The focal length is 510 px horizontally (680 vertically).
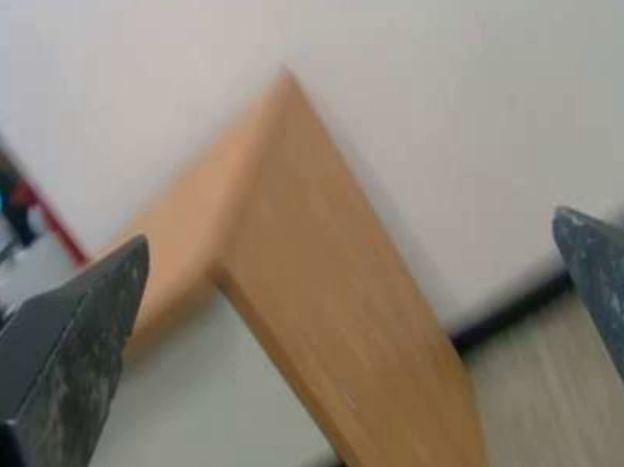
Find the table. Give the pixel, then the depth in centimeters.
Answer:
(322, 269), 48.1 centimeters

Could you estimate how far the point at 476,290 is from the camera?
0.758m

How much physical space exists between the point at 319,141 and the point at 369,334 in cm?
18.5

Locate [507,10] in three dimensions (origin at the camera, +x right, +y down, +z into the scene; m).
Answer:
(0.232, -0.199, 0.596)

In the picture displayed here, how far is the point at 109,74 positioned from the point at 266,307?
0.445 m

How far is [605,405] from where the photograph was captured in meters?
0.625

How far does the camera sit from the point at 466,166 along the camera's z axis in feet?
2.235

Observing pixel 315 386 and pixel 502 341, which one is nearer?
pixel 315 386

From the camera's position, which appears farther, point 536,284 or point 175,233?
point 536,284

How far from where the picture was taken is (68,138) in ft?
2.414

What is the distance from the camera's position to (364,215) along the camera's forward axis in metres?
0.643

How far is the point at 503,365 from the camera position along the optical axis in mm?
760

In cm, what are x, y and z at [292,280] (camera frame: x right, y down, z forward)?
(-1.6, 2.9, 42.5)

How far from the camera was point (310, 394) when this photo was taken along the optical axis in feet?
1.281

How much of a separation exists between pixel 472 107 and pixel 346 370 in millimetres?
340

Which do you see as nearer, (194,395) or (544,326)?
(194,395)

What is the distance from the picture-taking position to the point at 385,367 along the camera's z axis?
519mm

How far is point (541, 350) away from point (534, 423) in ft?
0.302
